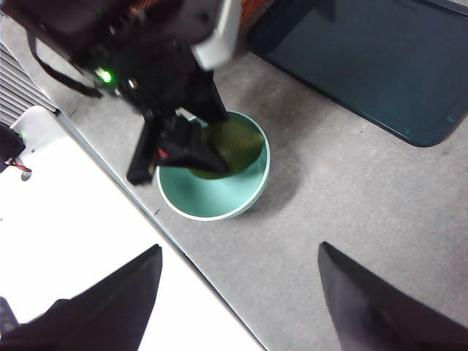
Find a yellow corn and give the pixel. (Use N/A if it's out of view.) N/A
From the wrist camera view, is the tray seen at (358,58) on the gripper's left side? Reply YES or NO. (Use N/A if it's out of view.) NO.
Point to the bowl. (Use N/A if it's out of view.) (219,191)
